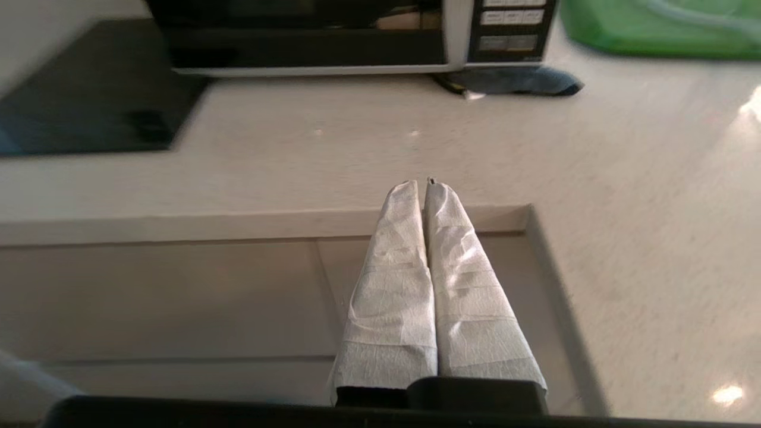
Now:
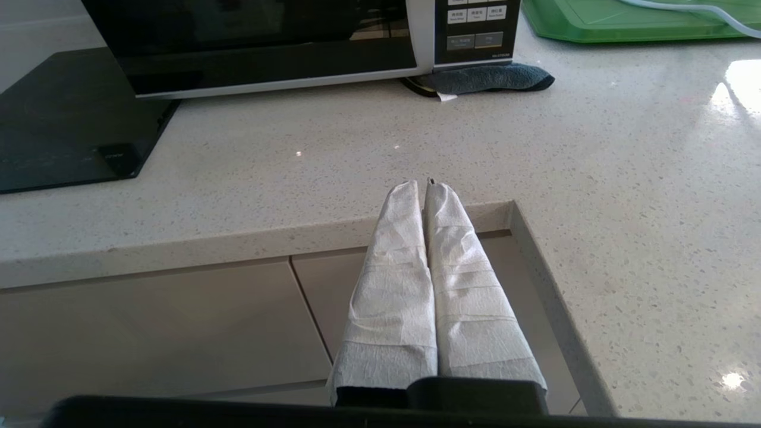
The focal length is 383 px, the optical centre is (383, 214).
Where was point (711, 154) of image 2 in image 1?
[730, 174]
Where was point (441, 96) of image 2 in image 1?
[470, 94]
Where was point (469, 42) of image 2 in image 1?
[502, 43]
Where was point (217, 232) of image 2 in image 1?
[249, 209]
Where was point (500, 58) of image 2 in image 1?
[531, 61]
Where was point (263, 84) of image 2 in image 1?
[297, 68]
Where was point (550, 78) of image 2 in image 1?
[578, 85]
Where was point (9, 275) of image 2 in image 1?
[55, 233]
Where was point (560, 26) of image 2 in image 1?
[594, 32]
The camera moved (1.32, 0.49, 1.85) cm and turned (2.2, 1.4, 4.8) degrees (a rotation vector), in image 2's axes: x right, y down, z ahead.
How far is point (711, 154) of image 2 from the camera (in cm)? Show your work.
Match in image 1: (730, 174)
Lens distortion: small
Without the rotation = (730, 174) rotated by (-2.2, -1.4, -4.8) degrees = (708, 162)
Parallax in y = 162 - 154 = 8 px, too small to triangulate
Depth ≈ 37.1 cm
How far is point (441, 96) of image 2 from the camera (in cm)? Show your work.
Match in image 1: (470, 94)
Lens distortion: small
Without the rotation = (470, 94) rotated by (-2.2, -1.4, -4.8) degrees = (450, 104)
Parallax in x = 450 - 441 = 9 px, too small to triangulate
Depth ≈ 48.1 cm
